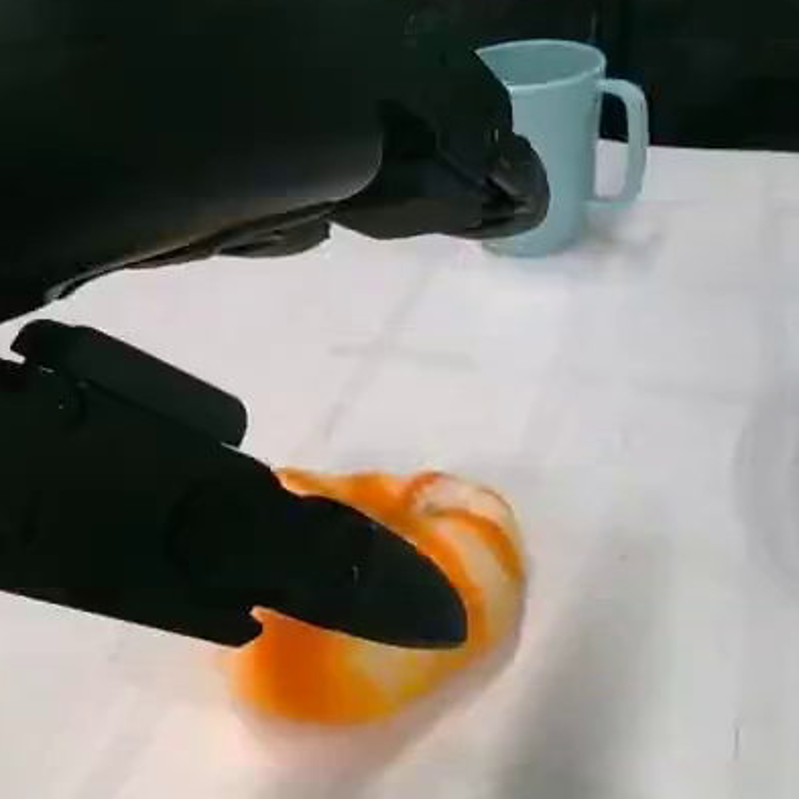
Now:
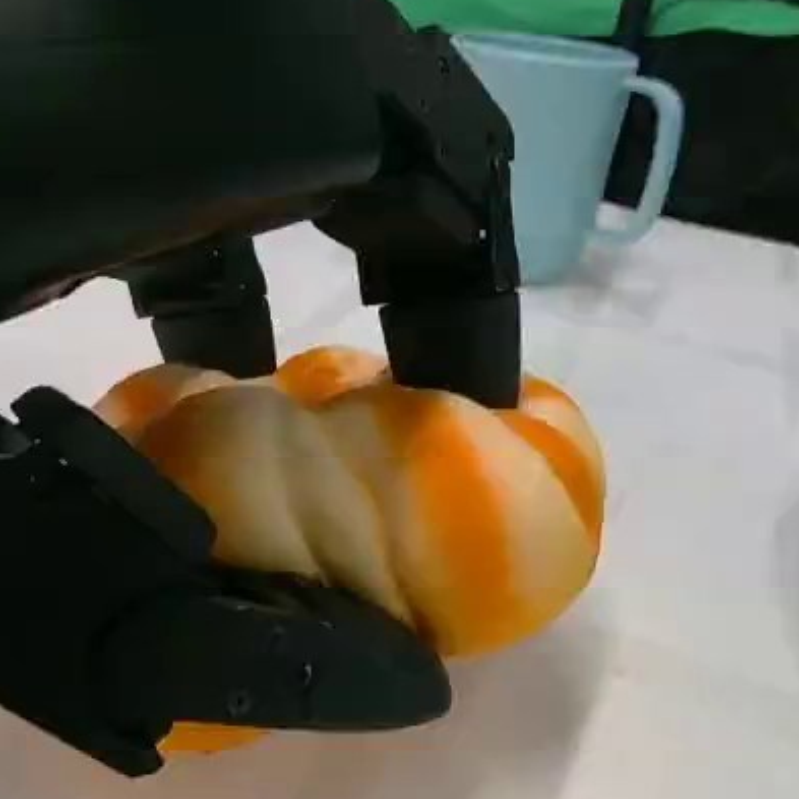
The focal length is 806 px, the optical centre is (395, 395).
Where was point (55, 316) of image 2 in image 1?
[202, 362]
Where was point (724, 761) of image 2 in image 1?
[684, 604]
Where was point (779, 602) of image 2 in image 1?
[730, 495]
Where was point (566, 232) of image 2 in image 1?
[569, 207]
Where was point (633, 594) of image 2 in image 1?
[629, 506]
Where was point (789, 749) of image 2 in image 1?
[725, 591]
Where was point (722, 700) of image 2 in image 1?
[685, 567]
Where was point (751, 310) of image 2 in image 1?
[735, 235]
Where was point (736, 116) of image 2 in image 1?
[732, 7]
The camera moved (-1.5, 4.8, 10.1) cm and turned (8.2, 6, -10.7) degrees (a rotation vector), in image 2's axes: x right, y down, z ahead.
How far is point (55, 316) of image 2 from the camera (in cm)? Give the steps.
In image 1: (202, 362)
Lens distortion: small
With the camera's turn undone = (202, 362) rotated by (-8.2, -6, 10.7) degrees = (109, 433)
Disparity in y = 433 - 316 = 117 px
Pixels from centre = 433 - 395 = 38 px
Depth = (focal length * move down - pixels from centre * move ahead) / disparity = (806 * 4.8 - 38 * 10.1) / 117 = (3868.8 - 383.8) / 117 = 3485 / 117 = 29.8 cm
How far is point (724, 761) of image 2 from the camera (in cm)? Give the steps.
In image 1: (684, 604)
Lens distortion: small
With the camera's turn undone = (684, 604) rotated by (-8.2, -6, 10.7) degrees = (550, 768)
Disparity in x = 550 - 724 = -174 px
Pixels from centre = 550 - 395 = 155 px
Depth = (focal length * move right - pixels from centre * move ahead) / disparity = (806 * (-1.5) - 155 * 10.1) / (-174) = (-1209 - 1565.5) / (-174) = -2774.5 / (-174) = 15.9 cm
